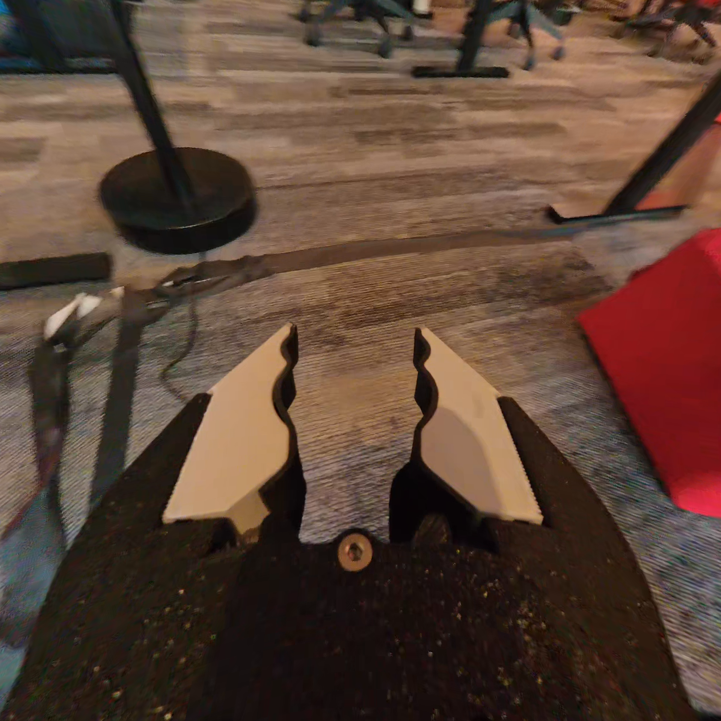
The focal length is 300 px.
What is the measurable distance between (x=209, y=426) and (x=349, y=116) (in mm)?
1561

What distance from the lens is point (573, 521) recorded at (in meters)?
0.061

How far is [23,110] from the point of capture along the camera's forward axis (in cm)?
104.9

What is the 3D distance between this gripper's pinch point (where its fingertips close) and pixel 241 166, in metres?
0.952

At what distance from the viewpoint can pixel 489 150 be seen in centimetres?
121.7

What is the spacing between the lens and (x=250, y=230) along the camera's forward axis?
0.843 metres

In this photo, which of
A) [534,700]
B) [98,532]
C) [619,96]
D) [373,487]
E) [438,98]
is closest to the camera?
[534,700]

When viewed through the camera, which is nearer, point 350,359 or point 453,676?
point 453,676

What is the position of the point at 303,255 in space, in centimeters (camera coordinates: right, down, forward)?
(-15.1, -28.2, 81.0)

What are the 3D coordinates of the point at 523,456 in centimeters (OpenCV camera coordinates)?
(4.0, 2.4, 7.4)

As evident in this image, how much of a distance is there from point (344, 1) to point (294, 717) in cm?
252.8

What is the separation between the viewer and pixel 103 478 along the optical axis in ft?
1.635

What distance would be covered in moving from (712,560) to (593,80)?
8.227 feet

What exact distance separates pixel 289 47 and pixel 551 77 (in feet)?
4.888

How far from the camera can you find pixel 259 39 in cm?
161.5

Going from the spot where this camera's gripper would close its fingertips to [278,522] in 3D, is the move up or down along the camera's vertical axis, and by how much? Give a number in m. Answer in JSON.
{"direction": "down", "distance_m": 0.047}

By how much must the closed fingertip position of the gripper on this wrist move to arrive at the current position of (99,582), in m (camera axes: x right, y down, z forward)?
(-0.044, 0.052, -0.101)

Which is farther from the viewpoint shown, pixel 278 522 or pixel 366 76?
pixel 366 76

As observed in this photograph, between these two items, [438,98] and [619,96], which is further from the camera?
[619,96]

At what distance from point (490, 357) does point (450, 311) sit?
0.149 meters

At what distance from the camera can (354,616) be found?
0.147ft

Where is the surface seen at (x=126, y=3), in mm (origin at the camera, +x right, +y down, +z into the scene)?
(-1312, -2003, 1697)

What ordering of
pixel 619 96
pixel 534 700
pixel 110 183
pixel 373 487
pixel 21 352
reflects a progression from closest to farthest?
pixel 534 700
pixel 373 487
pixel 21 352
pixel 110 183
pixel 619 96

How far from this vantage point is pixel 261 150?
3.481 ft

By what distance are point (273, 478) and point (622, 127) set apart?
2.233m

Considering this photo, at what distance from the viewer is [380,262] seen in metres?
0.824

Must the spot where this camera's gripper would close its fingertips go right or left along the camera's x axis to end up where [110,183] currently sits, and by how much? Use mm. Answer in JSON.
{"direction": "left", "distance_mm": 633}
